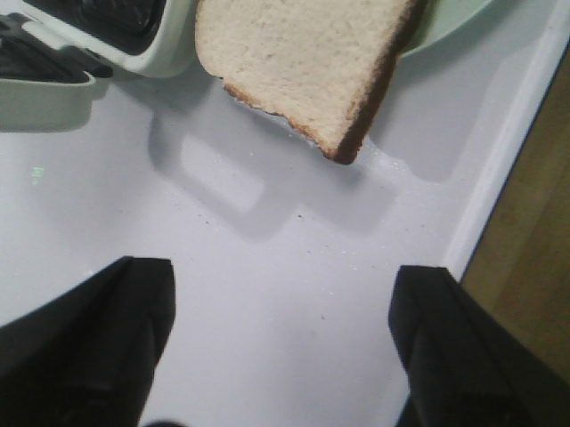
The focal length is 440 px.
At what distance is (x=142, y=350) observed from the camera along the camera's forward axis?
0.087 meters

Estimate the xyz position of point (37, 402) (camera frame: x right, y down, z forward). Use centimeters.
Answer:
(-3.8, 3.2, 6.8)

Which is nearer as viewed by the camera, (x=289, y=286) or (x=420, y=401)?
(x=420, y=401)

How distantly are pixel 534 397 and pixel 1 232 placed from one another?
2.252 ft

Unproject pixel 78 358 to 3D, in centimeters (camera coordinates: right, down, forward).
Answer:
(-3.6, 2.9, 7.8)

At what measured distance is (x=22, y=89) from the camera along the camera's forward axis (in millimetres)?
229

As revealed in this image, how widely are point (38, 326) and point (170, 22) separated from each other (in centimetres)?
23.5

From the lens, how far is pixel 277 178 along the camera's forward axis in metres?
0.290

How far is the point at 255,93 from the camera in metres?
0.249

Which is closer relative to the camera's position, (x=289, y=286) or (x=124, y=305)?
(x=124, y=305)

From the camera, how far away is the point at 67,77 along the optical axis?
26.1cm

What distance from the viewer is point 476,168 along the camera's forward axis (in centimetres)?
21.4

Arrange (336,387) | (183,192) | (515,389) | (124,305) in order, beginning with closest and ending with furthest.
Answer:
(515,389) → (124,305) → (336,387) → (183,192)

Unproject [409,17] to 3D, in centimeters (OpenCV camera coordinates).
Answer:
(5.4, -7.8, 19.3)

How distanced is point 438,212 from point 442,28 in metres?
0.089

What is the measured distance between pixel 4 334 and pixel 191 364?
28.2 cm

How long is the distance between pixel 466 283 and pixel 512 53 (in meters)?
0.111

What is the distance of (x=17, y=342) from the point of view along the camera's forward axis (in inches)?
2.86

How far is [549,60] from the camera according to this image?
197 mm

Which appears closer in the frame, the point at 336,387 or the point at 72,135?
the point at 336,387

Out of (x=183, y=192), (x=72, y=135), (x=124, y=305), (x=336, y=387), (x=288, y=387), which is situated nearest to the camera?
(x=124, y=305)

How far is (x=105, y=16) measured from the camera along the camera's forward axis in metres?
0.320

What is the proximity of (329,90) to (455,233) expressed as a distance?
0.094 meters
